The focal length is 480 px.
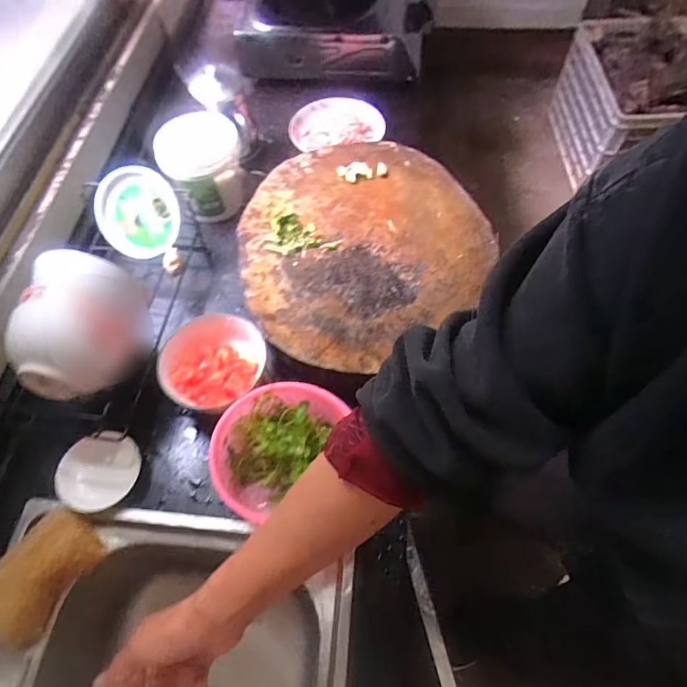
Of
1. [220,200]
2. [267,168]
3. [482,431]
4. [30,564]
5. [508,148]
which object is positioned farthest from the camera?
[508,148]

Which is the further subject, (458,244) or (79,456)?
(458,244)

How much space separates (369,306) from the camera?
2.143 ft

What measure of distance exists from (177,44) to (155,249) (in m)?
0.484

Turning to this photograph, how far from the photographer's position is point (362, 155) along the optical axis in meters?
0.765

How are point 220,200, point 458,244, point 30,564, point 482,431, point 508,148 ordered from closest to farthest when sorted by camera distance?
point 482,431
point 30,564
point 458,244
point 220,200
point 508,148

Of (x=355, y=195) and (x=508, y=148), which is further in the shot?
(x=508, y=148)

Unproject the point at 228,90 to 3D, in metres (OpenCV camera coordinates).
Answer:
(-0.188, -0.411, 0.809)

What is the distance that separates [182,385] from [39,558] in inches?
9.77

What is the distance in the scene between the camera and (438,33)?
1422 millimetres

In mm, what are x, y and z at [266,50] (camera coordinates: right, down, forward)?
(-140, -523, 895)

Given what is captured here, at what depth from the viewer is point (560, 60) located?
174.8 cm

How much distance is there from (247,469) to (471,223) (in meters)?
0.459

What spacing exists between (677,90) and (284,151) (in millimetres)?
1255

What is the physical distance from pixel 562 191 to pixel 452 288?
1.391 meters

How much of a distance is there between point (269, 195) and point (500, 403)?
57.3 centimetres

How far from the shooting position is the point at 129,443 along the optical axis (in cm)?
59.2

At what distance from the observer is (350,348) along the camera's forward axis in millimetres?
619

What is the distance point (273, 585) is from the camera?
0.383m

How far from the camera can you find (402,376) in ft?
1.090

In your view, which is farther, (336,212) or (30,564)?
(336,212)

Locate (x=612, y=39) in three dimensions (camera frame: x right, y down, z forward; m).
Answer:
(0.824, -0.927, 1.584)

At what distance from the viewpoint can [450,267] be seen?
0.678 metres
